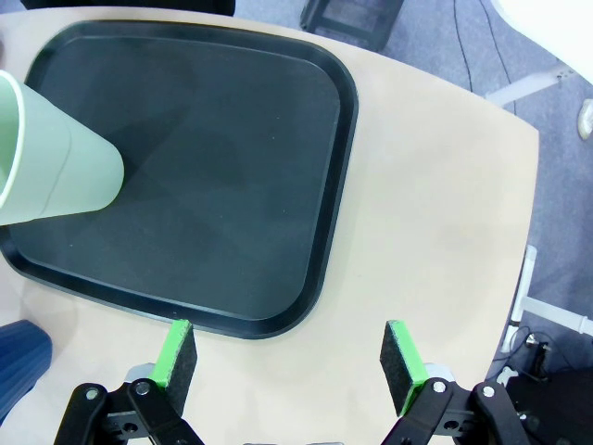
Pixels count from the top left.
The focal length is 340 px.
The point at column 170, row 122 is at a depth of 28 cm.
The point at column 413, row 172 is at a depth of 30 cm.
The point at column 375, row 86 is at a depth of 30 cm.
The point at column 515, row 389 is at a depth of 119 cm.
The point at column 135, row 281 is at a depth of 28 cm.
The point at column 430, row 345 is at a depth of 32 cm.
